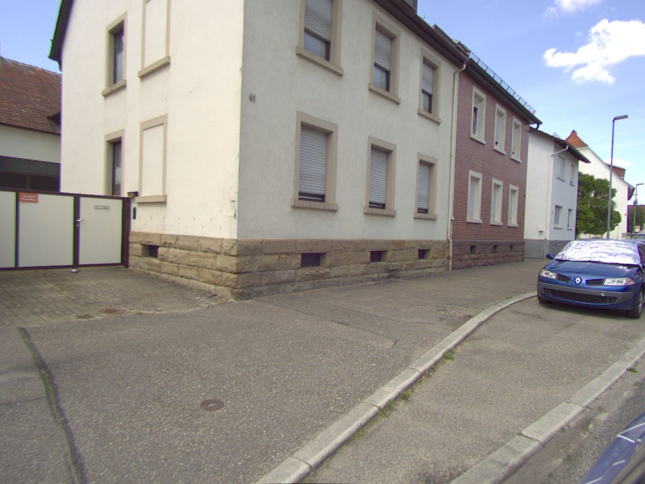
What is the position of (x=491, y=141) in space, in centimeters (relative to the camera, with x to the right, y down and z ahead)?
(675, -387, 1621)

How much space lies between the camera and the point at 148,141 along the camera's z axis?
9155 mm

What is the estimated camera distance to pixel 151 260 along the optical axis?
9.01 m

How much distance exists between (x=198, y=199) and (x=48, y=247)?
371 centimetres

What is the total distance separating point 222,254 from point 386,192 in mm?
5274

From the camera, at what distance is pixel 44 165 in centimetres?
2206

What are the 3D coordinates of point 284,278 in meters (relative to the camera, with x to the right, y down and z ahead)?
(-0.75, 0.68, 7.84)

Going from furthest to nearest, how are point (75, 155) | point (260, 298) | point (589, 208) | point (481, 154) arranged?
point (589, 208)
point (481, 154)
point (75, 155)
point (260, 298)

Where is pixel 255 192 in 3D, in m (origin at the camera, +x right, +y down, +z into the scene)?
(-1.23, -0.87, 7.30)

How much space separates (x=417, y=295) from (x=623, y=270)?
3.81m

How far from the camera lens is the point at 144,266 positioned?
924 cm

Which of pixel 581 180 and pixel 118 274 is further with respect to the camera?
pixel 581 180

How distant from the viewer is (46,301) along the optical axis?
6.22 m

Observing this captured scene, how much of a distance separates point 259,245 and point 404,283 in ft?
13.7

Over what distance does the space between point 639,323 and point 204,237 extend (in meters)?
7.98

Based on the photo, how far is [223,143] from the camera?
7259 millimetres

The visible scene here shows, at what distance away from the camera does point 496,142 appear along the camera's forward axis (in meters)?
16.6

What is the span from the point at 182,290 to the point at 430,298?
4.88 m

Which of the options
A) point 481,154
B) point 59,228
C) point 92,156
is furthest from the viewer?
point 481,154

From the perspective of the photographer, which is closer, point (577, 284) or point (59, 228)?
point (577, 284)

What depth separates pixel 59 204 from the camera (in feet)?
28.4

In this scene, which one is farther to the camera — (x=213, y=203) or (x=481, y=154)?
(x=481, y=154)

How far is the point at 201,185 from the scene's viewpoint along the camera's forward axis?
7749 millimetres
